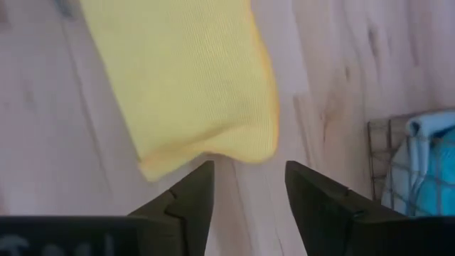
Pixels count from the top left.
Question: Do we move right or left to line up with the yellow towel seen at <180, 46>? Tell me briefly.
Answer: From what I can see, left.

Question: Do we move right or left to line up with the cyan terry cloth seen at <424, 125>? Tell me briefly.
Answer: From what I can see, right.

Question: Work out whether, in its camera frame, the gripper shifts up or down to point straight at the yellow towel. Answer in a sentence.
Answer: Go up to aim at the yellow towel.

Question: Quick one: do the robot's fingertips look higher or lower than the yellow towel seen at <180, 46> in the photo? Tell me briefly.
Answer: The robot's fingertips are lower in the photo.

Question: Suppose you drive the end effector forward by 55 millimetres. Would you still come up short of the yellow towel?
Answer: Yes

